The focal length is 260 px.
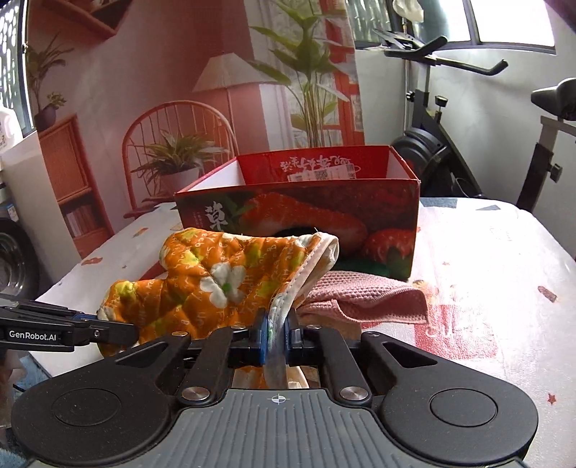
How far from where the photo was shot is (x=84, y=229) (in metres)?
0.869

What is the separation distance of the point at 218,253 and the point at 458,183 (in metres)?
0.758

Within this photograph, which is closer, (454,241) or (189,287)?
(189,287)

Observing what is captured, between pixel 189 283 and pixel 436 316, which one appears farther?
pixel 436 316

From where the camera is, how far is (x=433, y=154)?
890 millimetres

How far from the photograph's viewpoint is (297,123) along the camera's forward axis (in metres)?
0.889

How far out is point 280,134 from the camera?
0.896 meters

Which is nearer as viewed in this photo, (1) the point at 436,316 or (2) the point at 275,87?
(1) the point at 436,316

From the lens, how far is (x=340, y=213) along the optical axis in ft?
0.960

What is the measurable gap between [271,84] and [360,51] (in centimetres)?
69.3

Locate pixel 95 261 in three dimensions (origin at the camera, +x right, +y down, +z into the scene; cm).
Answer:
(-40.5, 2.1, 51.1)

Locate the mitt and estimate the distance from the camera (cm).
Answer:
(216, 284), 20.3 cm

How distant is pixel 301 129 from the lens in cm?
90.2

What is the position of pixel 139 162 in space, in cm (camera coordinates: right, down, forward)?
(-47.8, -31.4, 82.8)

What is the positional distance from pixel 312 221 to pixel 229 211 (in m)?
0.104

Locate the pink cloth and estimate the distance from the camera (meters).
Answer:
(367, 295), 0.212 meters

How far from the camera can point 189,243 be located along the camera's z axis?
224mm

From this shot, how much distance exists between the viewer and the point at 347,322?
206 mm

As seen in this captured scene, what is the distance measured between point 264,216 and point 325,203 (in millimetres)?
75
